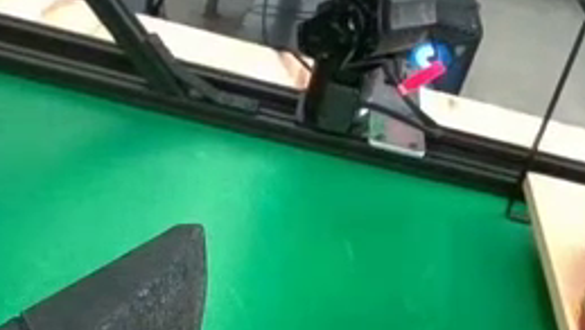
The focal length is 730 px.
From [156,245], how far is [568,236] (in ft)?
1.54

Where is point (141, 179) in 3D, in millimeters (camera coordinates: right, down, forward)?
(-108, 10, 545)

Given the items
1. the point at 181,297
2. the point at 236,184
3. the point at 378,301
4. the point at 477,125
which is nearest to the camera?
the point at 181,297

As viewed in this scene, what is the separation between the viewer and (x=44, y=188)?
51.7 cm

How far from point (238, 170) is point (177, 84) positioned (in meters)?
0.10

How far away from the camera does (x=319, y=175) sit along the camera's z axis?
599 mm

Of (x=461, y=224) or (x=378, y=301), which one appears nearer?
(x=378, y=301)

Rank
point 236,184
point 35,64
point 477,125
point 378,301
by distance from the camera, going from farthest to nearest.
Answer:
1. point 477,125
2. point 35,64
3. point 236,184
4. point 378,301

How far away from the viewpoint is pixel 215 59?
27.96 inches

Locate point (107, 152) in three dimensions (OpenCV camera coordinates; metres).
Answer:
(-0.137, -0.010, 0.566)

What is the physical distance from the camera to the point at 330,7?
58.2cm

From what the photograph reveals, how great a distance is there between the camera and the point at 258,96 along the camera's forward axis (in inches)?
26.06

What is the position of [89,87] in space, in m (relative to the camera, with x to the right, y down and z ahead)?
(-0.167, -0.065, 0.625)

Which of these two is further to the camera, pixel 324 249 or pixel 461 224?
pixel 461 224

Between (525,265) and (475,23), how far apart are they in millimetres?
1660

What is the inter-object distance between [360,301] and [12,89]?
334 mm

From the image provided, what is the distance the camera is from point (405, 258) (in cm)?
52.9

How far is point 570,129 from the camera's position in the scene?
743mm

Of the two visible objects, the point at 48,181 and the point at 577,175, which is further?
the point at 577,175

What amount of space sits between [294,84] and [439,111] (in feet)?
0.48

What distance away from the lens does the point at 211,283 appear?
472 millimetres

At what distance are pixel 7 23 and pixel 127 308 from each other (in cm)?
63.8

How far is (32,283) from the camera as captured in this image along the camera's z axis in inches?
17.42
